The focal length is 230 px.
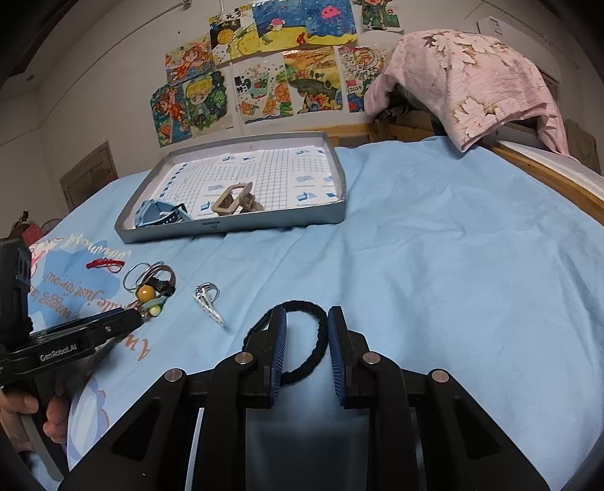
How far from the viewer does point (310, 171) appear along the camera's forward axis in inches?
14.49

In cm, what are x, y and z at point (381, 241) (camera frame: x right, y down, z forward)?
(6.3, -1.1, 18.0)

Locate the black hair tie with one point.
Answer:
(302, 304)

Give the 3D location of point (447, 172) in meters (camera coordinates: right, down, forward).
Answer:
(0.208, -0.121, 0.277)

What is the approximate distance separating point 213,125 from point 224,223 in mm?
1106

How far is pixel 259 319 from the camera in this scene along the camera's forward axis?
0.152 metres

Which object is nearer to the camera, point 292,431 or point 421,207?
point 292,431

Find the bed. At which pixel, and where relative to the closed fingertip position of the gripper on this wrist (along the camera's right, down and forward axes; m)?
[453, 264], offset (0.095, -0.030, -0.001)

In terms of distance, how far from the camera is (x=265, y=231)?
27.5cm

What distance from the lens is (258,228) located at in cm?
28.1

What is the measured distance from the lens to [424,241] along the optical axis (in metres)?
0.157

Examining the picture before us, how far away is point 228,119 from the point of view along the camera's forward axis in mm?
1039

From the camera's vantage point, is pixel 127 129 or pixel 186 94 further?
pixel 127 129

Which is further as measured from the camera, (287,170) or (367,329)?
(287,170)

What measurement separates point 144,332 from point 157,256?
0.437 feet

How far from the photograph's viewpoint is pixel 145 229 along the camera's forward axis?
268 mm

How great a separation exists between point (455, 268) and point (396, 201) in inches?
5.61

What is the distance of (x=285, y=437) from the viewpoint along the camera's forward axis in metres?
0.081

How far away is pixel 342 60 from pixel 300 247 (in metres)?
1.156
